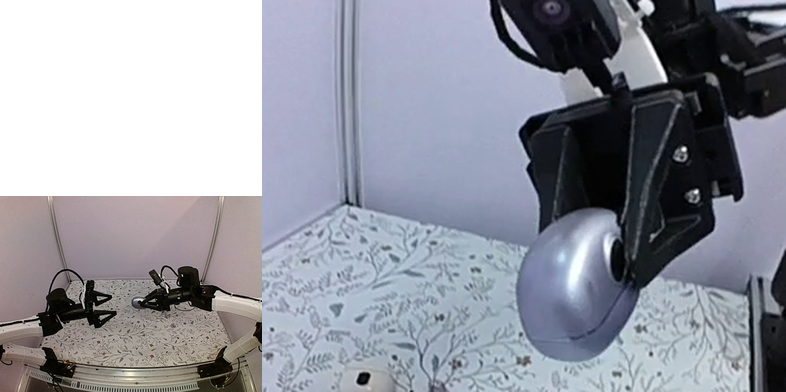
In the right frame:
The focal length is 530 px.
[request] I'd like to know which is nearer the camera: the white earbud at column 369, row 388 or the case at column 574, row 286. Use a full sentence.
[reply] For the white earbud at column 369, row 388 versus the case at column 574, row 286, closer to the camera is the case.
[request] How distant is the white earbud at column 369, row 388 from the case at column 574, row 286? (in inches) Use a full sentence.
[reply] Measured point to point, the case at column 574, row 286 and the white earbud at column 369, row 388 are 15.5 in apart.
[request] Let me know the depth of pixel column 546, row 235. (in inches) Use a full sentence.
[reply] The distance between the lens and pixel column 546, row 235 is 6.7 in.
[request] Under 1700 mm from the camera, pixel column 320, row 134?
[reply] yes
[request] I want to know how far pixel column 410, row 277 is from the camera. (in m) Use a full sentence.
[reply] From where the picture was taken, pixel column 410, row 277 is about 0.711 m away.
